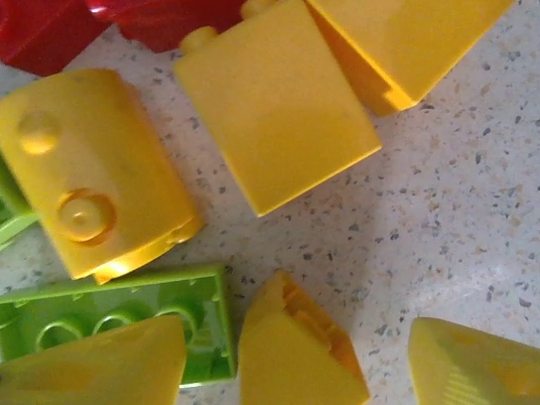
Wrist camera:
more distant: the green plate at (110,318) or the small yellow brick at (294,350) - The green plate
pixel (392,397) depth value - 4.9 in
distance camera to pixel (78,360) - 2.9 in
depth gap pixel (58,335) vs pixel (306,33) - 1.3 in
